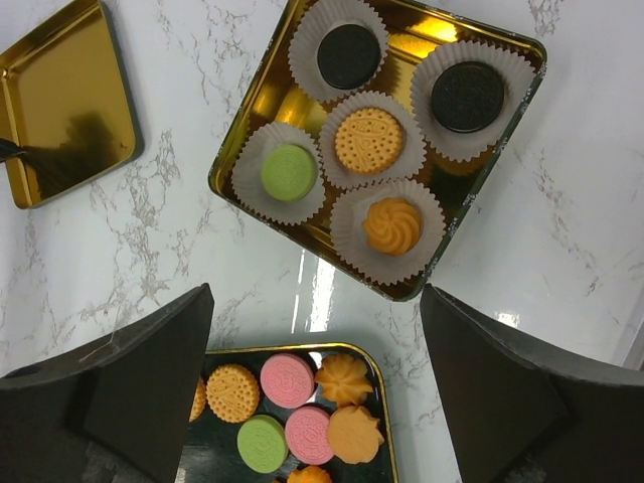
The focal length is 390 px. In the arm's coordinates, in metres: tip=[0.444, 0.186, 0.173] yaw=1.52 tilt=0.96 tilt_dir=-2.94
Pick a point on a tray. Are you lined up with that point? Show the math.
Tray: pixel (388, 434)
Going straight down, the gripper lands at: (376, 281)
Gap right in the image ≈ 0.003 m
Gap up in the image ≈ -0.107 m
Image right, in the arm's axes = (cos(yaw), sin(yaw)) = (cos(1.52), sin(1.52)) = (0.051, 0.999)
Image up, in the arm's axes = (-sin(yaw), cos(yaw)) = (-0.999, 0.051)
Move = gap right × image right + gap up × image up = 0.003 × (0.051, 0.999) + (-0.107) × (-0.999, 0.051) = (0.107, -0.002) m
Goal = tip + move = (0.444, 0.186) + (0.107, -0.002) = (0.551, 0.184) m
Distance to move = √(0.107² + (-0.002)²) = 0.107 m
Lined up (within 0.02 m)? 0.107 ≥ 0.02, so no
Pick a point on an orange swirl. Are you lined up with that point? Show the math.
Orange swirl: pixel (392, 224)
Going straight down, the gripper lands at: (376, 281)
Gap right in the image ≈ 0.009 m
Gap up in the image ≈ 0.039 m
Image right, in the arm's axes = (cos(yaw), sin(yaw)) = (cos(1.52), sin(1.52)) = (0.051, 0.999)
Image up, in the arm's axes = (-sin(yaw), cos(yaw)) = (-0.999, 0.051)
Move = gap right × image right + gap up × image up = 0.009 × (0.051, 0.999) + 0.039 × (-0.999, 0.051) = (-0.039, 0.011) m
Goal = tip + move = (0.444, 0.186) + (-0.039, 0.011) = (0.405, 0.197) m
Distance to move = √((-0.039)² + 0.011²) = 0.041 m
Lined up (within 0.02 m)? 0.041 ≥ 0.02, so no
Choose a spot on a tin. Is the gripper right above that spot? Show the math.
Tin: pixel (292, 107)
Going straight down, the gripper lands at: (376, 281)
Gap right in the image ≈ -0.069 m
Gap up in the image ≈ 0.136 m
Image right, in the arm's axes = (cos(yaw), sin(yaw)) = (cos(1.52), sin(1.52)) = (0.051, 0.999)
Image up, in the arm's axes = (-sin(yaw), cos(yaw)) = (-0.999, 0.051)
Move = gap right × image right + gap up × image up = -0.069 × (0.051, 0.999) + 0.136 × (-0.999, 0.051) = (-0.139, -0.062) m
Goal = tip + move = (0.444, 0.186) + (-0.139, -0.062) = (0.305, 0.124) m
Distance to move = √((-0.139)² + (-0.062)²) = 0.152 m
Lined up (within 0.02 m)? 0.152 ≥ 0.02, so no
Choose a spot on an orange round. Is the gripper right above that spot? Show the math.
Orange round: pixel (369, 141)
Going straight down, the gripper lands at: (376, 281)
Gap right in the image ≈ -0.007 m
Gap up in the image ≈ 0.100 m
Image right, in the arm's axes = (cos(yaw), sin(yaw)) = (cos(1.52), sin(1.52)) = (0.051, 0.999)
Image up, in the arm's axes = (-sin(yaw), cos(yaw)) = (-0.999, 0.051)
Move = gap right × image right + gap up × image up = -0.007 × (0.051, 0.999) + 0.100 × (-0.999, 0.051) = (-0.100, -0.002) m
Goal = tip + move = (0.444, 0.186) + (-0.100, -0.002) = (0.344, 0.184) m
Distance to move = √((-0.100)² + (-0.002)²) = 0.100 m
Lined up (within 0.02 m)? 0.100 ≥ 0.02, so no
